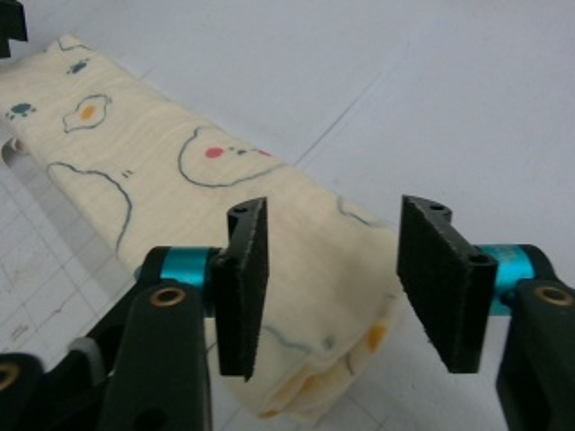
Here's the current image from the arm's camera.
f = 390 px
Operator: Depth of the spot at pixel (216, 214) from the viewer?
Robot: The spot at pixel (216, 214) sits about 15.3 cm away.
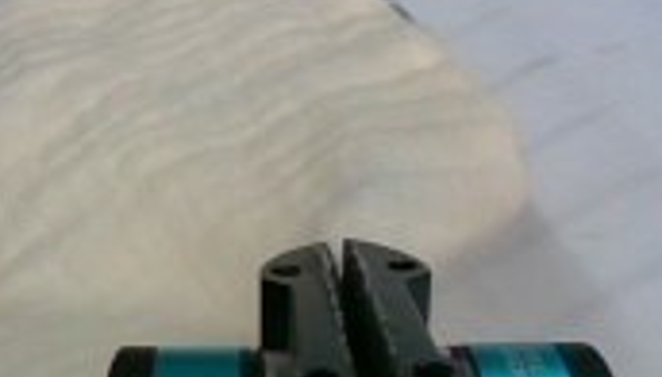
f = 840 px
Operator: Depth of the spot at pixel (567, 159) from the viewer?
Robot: The spot at pixel (567, 159) sits about 19.4 cm away.
